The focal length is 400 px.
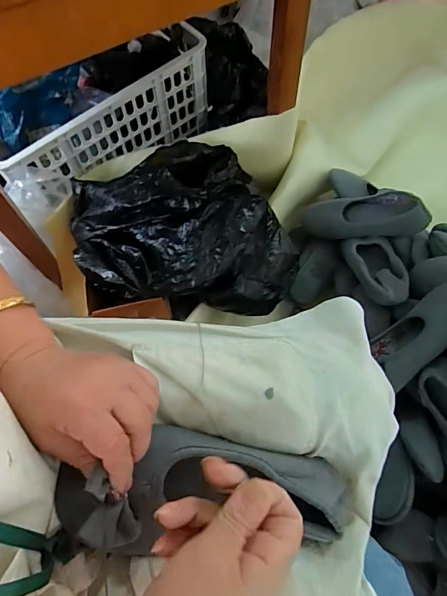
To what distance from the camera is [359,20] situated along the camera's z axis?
1096 mm

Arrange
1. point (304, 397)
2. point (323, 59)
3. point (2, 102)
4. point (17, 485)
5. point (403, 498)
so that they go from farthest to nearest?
point (323, 59) > point (2, 102) > point (403, 498) > point (304, 397) > point (17, 485)

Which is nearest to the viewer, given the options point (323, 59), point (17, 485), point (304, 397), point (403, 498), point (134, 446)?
point (17, 485)

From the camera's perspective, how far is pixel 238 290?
2.251ft

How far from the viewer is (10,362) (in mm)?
291

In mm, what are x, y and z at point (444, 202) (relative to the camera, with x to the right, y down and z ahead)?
(565, -245, 1030)

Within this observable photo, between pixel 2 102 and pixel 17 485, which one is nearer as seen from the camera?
pixel 17 485

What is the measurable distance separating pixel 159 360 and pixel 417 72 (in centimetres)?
124.6

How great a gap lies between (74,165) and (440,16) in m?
1.136

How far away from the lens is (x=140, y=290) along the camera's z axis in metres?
0.652

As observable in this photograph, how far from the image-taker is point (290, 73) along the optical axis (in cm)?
72.9

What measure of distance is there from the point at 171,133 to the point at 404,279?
24.07 inches

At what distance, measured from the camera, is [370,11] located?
1.117 metres

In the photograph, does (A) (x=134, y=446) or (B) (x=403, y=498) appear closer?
(A) (x=134, y=446)

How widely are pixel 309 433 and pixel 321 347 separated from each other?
0.259 feet

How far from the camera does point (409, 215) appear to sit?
30.07 inches

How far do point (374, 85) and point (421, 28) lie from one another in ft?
0.670

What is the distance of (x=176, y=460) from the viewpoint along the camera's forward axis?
12.52 inches

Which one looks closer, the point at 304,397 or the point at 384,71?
the point at 304,397

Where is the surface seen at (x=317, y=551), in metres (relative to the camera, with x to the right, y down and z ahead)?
(0.076, 0.206, 0.325)

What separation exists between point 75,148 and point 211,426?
678 mm

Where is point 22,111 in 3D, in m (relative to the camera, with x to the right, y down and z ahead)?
(-0.366, -0.340, 0.731)

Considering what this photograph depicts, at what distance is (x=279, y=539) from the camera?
0.814 feet
